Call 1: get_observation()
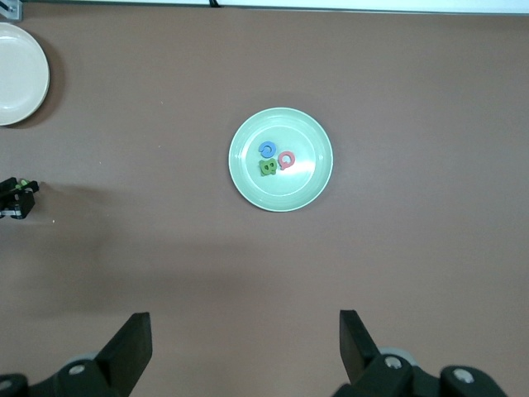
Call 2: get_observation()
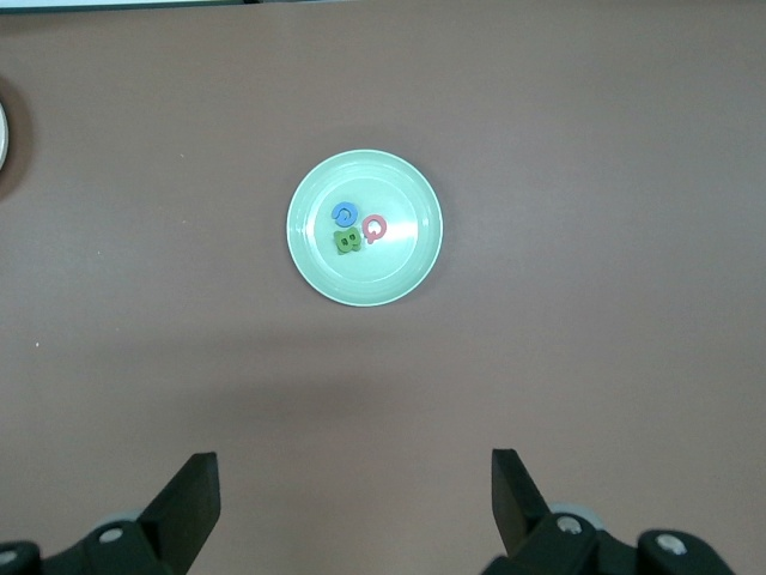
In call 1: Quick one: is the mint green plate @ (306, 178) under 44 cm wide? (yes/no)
yes
